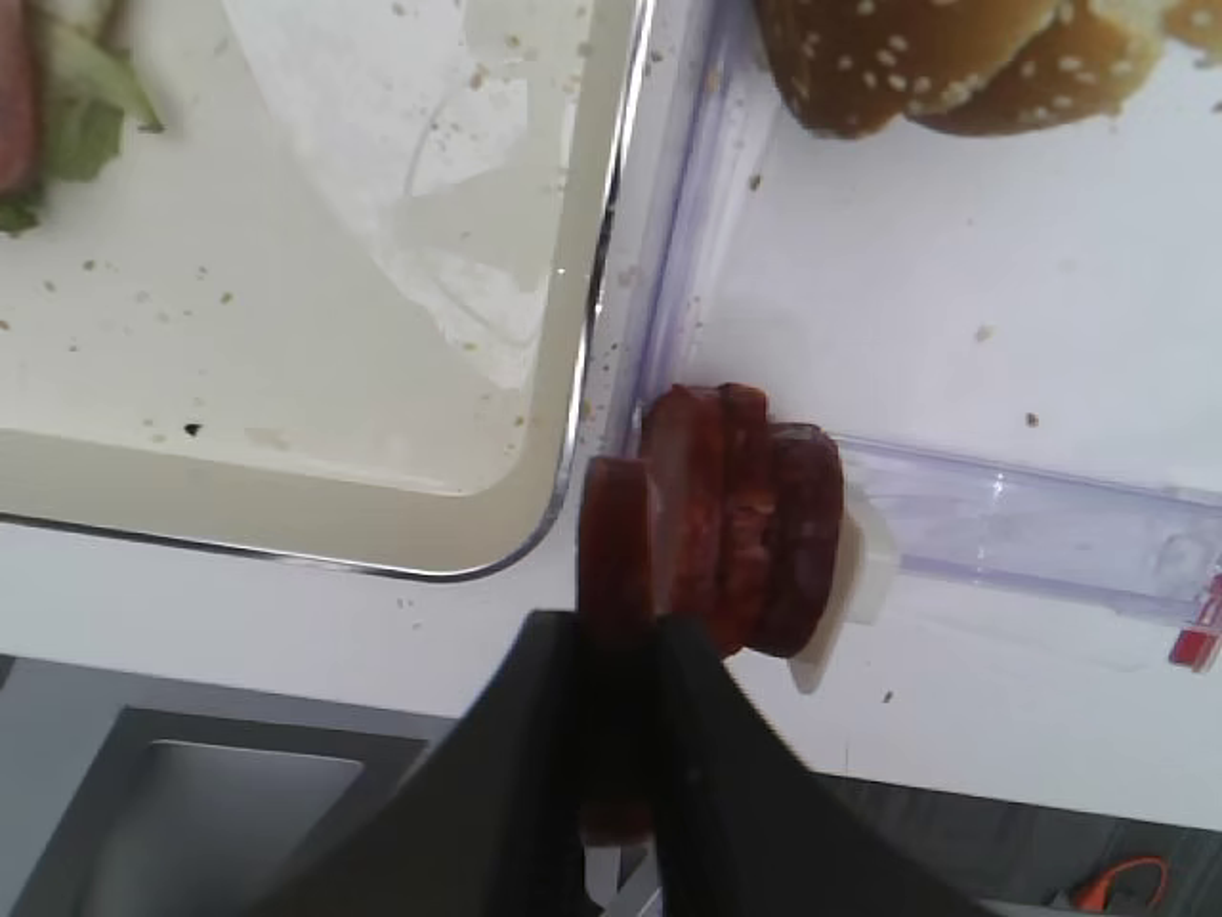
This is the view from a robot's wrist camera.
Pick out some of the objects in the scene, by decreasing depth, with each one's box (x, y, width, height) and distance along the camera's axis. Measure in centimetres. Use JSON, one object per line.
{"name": "white plastic piece", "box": [789, 483, 110, 210], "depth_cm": 19.5}
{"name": "sesame seed bun", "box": [756, 0, 304, 138], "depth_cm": 13.8}
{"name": "sesame seed bun", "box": [913, 0, 250, 136], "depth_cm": 12.9}

